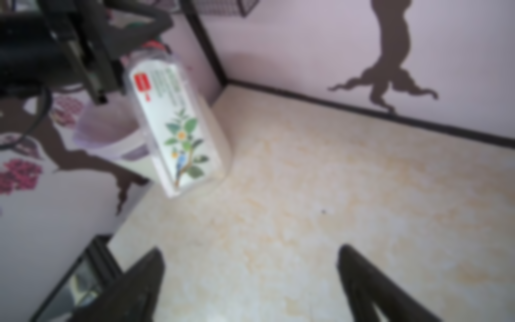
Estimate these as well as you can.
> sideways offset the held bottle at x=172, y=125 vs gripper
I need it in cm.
7.2 centimeters to the left
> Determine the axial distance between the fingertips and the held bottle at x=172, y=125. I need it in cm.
10.6 centimeters
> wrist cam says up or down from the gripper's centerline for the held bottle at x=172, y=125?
up
